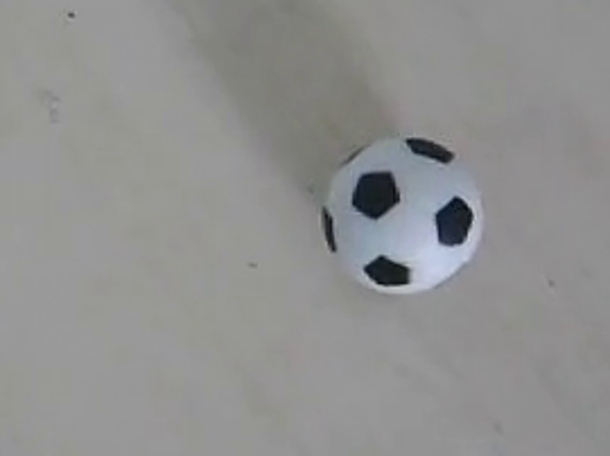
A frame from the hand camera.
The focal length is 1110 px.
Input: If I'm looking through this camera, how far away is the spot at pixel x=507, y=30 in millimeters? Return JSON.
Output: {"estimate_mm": 283}
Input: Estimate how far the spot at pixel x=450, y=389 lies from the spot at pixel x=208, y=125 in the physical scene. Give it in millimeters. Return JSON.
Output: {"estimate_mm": 87}
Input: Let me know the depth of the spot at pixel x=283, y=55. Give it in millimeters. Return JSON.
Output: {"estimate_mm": 281}
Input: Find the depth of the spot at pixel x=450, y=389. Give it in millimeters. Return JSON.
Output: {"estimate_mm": 268}
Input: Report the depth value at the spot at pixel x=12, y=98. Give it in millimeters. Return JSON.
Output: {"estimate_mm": 279}
